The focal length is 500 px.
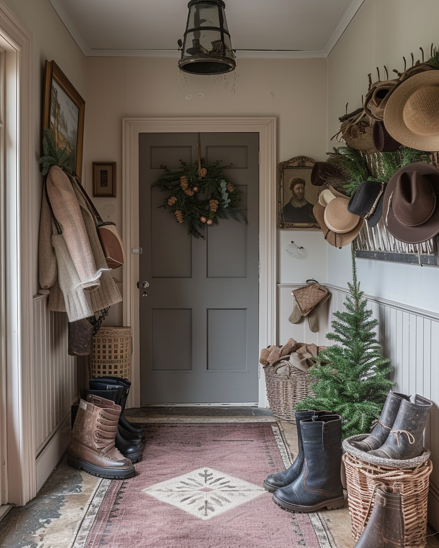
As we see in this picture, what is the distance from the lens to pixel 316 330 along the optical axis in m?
3.71

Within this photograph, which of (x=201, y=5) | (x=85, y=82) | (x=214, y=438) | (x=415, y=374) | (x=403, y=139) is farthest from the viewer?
(x=85, y=82)

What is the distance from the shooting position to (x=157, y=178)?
3729mm

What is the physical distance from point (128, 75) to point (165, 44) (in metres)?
0.37

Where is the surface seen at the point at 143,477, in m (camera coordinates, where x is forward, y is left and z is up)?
(2.60, 0.39, -1.06)

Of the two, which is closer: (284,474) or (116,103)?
(284,474)

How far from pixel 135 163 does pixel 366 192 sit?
2008 millimetres

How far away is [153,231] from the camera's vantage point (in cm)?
375

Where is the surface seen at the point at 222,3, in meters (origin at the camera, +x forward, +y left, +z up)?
(2.68, -0.01, 1.46)

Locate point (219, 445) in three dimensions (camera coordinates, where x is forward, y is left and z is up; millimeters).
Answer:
(3029, 1, -1044)

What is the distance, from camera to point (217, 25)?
2627mm

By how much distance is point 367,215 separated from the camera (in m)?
2.30

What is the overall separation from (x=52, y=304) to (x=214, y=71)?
1.58 m

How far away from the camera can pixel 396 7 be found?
2.40 meters

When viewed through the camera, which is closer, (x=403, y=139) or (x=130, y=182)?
(x=403, y=139)

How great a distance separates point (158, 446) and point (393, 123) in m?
2.22

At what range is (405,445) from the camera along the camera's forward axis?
190cm

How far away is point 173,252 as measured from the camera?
148 inches

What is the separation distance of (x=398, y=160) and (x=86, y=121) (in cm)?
242

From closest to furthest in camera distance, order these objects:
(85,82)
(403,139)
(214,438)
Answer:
(403,139), (214,438), (85,82)

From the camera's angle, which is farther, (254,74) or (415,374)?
(254,74)

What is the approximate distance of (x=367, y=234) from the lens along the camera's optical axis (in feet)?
8.95

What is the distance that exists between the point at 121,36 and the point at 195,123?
761mm
